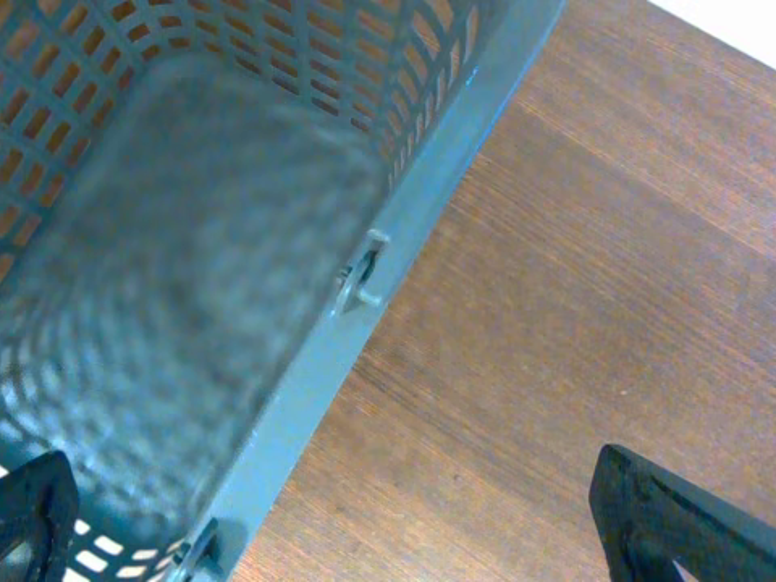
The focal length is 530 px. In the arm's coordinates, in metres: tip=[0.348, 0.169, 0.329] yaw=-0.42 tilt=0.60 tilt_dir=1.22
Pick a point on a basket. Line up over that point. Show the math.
Basket: at (450, 162)
Where the gripper would land: (355, 394)
Gap right in the picture ≈ 0.031 m
Gap up in the picture ≈ 0.082 m
Picture right, in the arm's axes = (cos(yaw), sin(yaw)) = (cos(-0.42), sin(-0.42)) = (0.913, -0.408)
Picture up, in the arm's axes = (-sin(yaw), cos(yaw)) = (0.408, 0.913)
Move = gap right × picture right + gap up × picture up = 0.031 × (0.913, -0.408) + 0.082 × (0.408, 0.913) = (0.062, 0.062) m
Target = tip + move = (0.348, 0.169) + (0.062, 0.062) = (0.410, 0.231) m
Length of the move = √(0.062² + 0.062²) = 0.088 m
Lined up before moving (within 0.02 m)? 0.088 ≥ 0.02, so no
